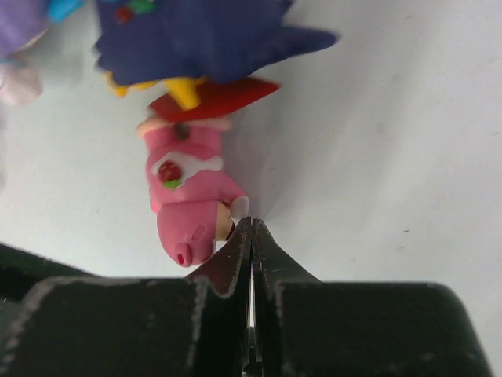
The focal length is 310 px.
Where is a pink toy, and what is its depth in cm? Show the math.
Pixel: (196, 199)
Edge pixels: (151, 197), (230, 177)
Size in pixels = sqrt((230 - 151)^2 + (197 - 177)^2) = 81 px
True size ≈ 3.4 cm
Depth = focal length * true size / size in pixels = 310 * 3.4 / 81 = 13.0 cm
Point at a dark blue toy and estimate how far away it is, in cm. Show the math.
Pixel: (178, 42)
Edge pixels: (100, 54), (300, 54)
Size in pixels = 300 - 100 = 200 px
True size ≈ 5.9 cm
Depth = focal length * true size / size in pixels = 310 * 5.9 / 200 = 9.1 cm
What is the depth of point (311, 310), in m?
0.032
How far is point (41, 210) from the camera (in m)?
0.162
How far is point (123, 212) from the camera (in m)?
0.159
